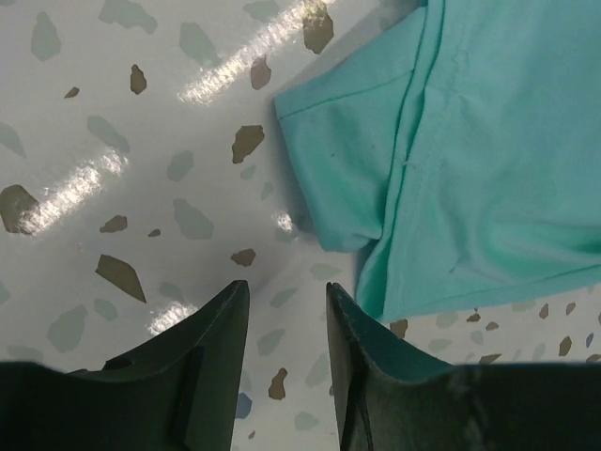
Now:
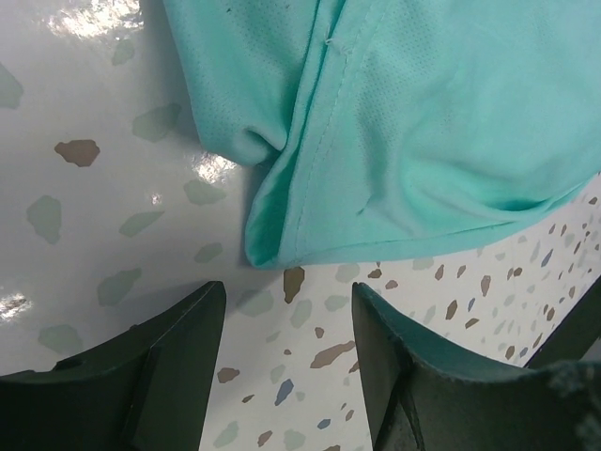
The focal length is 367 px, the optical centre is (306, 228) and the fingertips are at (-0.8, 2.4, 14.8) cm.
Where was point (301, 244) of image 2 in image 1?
[402, 304]
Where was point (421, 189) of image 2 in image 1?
[508, 246]
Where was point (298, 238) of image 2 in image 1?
[398, 300]
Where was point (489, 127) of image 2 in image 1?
[566, 189]
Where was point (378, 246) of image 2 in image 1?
[473, 296]
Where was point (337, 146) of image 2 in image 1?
[423, 228]
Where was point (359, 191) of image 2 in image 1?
[447, 256]
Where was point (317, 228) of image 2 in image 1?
[414, 289]
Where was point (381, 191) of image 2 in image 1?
[467, 254]
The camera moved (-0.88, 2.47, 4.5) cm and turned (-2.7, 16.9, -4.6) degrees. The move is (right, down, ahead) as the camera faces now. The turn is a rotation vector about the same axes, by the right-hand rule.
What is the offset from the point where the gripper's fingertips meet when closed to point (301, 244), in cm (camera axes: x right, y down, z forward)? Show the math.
Same point in image 1: (402, 304)
Lens distortion: small
Corrected for the turn = (402, 304) rotated by (2.7, -16.9, 4.6) degrees = (286, 287)
Disparity in y = 287 − 244 = 43 px
Pixels from centre = 287 − 228 = 59 px
Depth = (focal length × move down − pixels from centre × move ahead) / disparity = (367 × 2.47 − 59 × 4.5) / 43 = (906.49 − 265.5) / 43 = 640.99 / 43 = 14.9 cm
Right of the camera = (x − centre x) × depth / focal length = (301 − 306) × 14.9 / 367 = -0.2 cm
Down from the camera = (y − centre y) × depth / focal length = (244 − 228) × 14.9 / 367 = 0.6 cm
Offset = (right, down, depth) − fingertips = (-0.2, 0.6, 14.9) − (-0.8, 2.4, 14.8) = (0.6, -1.8, 0.1) cm
Between the fingers? maybe
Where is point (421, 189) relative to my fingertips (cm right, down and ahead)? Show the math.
Same point in image 1: (508, 246)
Lens distortion: small
Corrected for the turn = (508, 246) rotated by (2.7, -16.9, 4.6) degrees = (382, 238)
Disparity in y = 238 − 189 = 49 px
Pixels from centre = 238 − 228 = 10 px
Depth = (focal length × move down − pixels from centre × move ahead) / disparity = (367 × 2.47 − 10 × 4.5) / 49 = (906.49 − 45) / 49 = 861.49 / 49 = 17.6 cm
Right of the camera = (x − centre x) × depth / focal length = (421 − 306) × 17.6 / 367 = 5.5 cm
Down from the camera = (y − centre y) × depth / focal length = (189 − 228) × 17.6 / 367 = -1.9 cm
Offset = (right, down, depth) − fingertips = (5.5, -1.9, 17.6) − (-0.8, 2.4, 14.8) = (6.3, -4.3, 2.8) cm
Between the fingers? no
